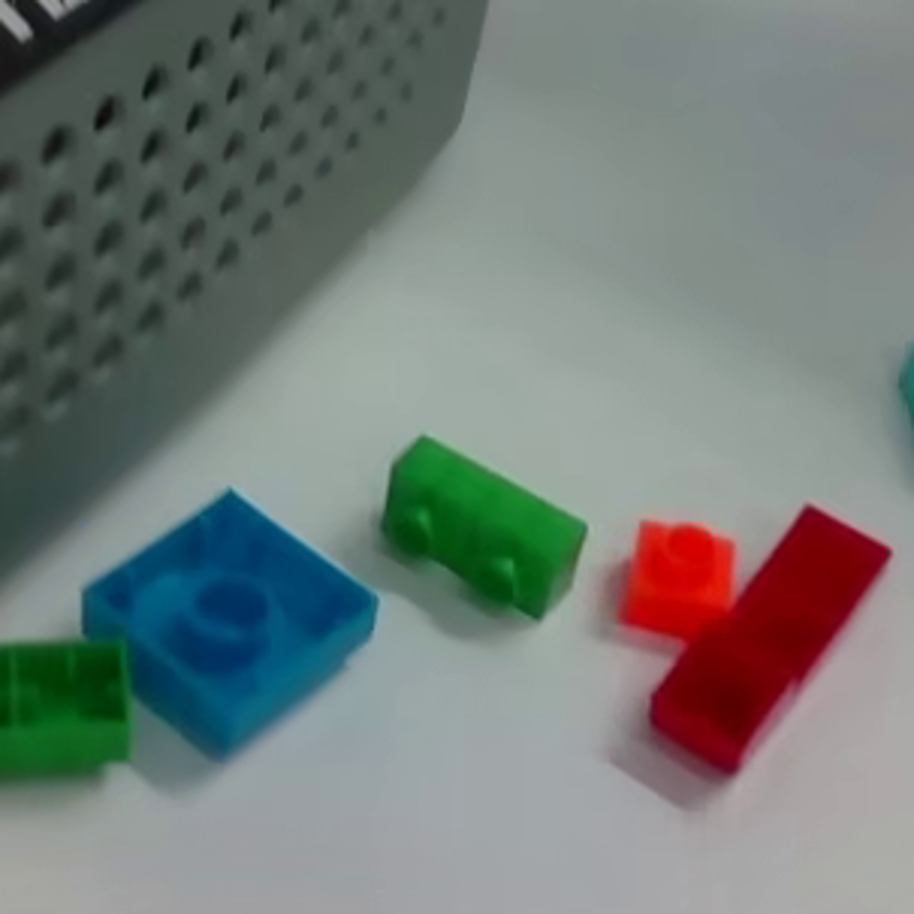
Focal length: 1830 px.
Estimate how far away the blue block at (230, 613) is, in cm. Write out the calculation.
Real size ≈ 3.3 cm
Endpoints: (139, 692), (306, 549)
Apparent size = √((306 - 139)² + (692 - 549)²) = 220 px
Distance = focal length · real size / apparent size = 1830 · 3.3 / 220 = 27.4 cm
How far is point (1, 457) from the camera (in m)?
0.26
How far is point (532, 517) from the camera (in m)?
0.29
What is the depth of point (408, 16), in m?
0.32
